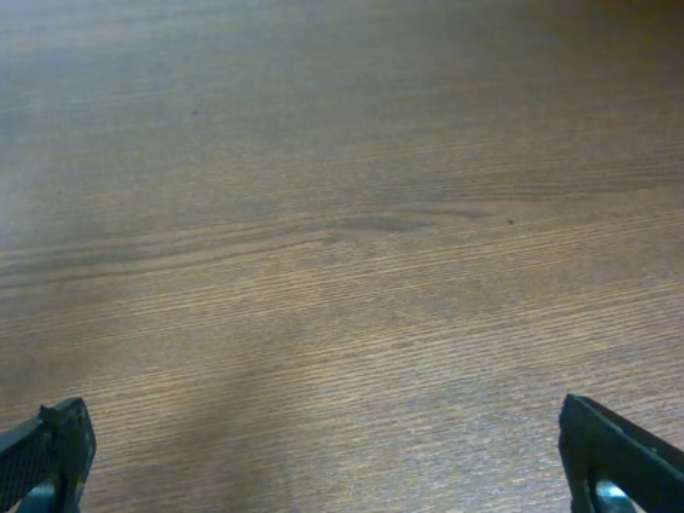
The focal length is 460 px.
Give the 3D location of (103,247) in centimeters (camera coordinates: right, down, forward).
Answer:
(-14.0, -0.5, 26.2)

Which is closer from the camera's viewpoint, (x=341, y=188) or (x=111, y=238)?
(x=111, y=238)

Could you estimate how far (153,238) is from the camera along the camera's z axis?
0.880 feet

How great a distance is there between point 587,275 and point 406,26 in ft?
0.993

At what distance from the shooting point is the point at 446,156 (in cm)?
33.0

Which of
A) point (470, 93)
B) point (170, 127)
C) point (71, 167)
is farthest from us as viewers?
point (470, 93)

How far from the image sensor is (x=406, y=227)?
28.6cm

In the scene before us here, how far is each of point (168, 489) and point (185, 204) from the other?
16.6cm

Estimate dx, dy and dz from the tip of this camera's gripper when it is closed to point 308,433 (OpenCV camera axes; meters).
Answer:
(-0.009, 0.045, 0.111)

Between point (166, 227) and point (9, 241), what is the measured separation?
92 millimetres

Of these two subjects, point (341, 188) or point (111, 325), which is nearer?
point (111, 325)

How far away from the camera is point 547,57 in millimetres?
424

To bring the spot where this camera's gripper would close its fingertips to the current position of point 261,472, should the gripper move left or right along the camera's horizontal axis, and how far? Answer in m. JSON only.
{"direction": "left", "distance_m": 0.029}

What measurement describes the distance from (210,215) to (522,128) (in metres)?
0.240

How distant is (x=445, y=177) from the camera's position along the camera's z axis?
31.6 cm

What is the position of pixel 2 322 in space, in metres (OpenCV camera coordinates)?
(-0.176, 0.034, 0.228)

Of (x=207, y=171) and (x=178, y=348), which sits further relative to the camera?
(x=207, y=171)

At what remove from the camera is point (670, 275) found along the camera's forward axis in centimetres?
27.5

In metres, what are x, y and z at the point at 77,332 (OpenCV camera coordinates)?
(-0.135, 0.039, 0.228)

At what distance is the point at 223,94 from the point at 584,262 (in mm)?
284

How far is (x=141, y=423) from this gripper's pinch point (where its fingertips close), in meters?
0.143

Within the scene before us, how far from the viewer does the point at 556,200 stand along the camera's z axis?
0.309 meters

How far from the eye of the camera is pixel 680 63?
428 mm

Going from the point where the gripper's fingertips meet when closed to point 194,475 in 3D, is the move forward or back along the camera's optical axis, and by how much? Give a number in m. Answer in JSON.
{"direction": "forward", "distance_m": 0.097}

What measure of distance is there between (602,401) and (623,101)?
27.3 centimetres

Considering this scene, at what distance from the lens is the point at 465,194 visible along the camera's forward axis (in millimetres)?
307

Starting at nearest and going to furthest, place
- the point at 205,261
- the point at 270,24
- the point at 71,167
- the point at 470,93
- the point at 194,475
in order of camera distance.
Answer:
the point at 194,475, the point at 205,261, the point at 71,167, the point at 470,93, the point at 270,24
